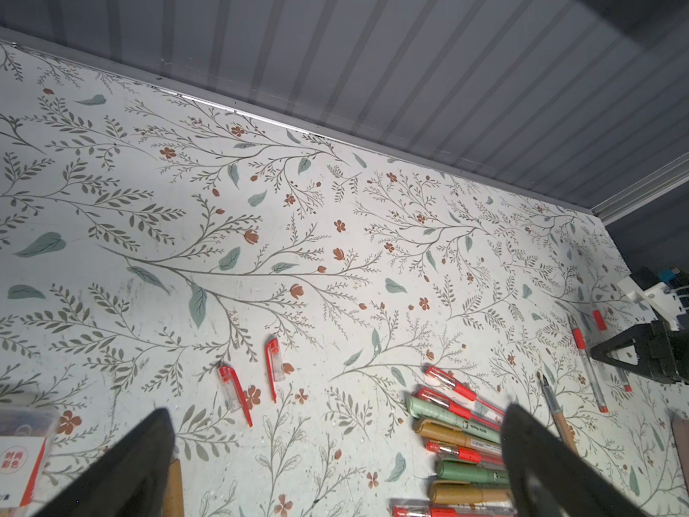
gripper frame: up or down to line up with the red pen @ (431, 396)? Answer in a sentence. In the gripper's frame, pointing straight at the red pen @ (431, 396) requires the gripper to move down.
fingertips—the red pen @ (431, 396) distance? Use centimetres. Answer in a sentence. The gap between the jaw tips and the red pen @ (431, 396) is about 29.7 cm.
